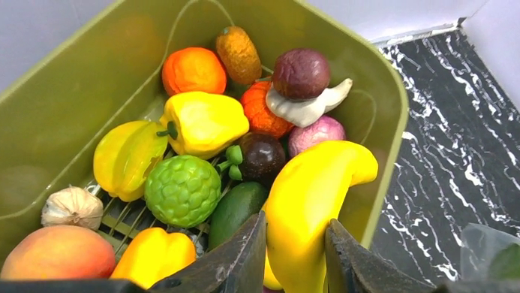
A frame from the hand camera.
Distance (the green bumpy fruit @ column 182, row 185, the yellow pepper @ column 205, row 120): 80mm
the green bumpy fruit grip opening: 70mm
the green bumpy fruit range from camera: 303mm
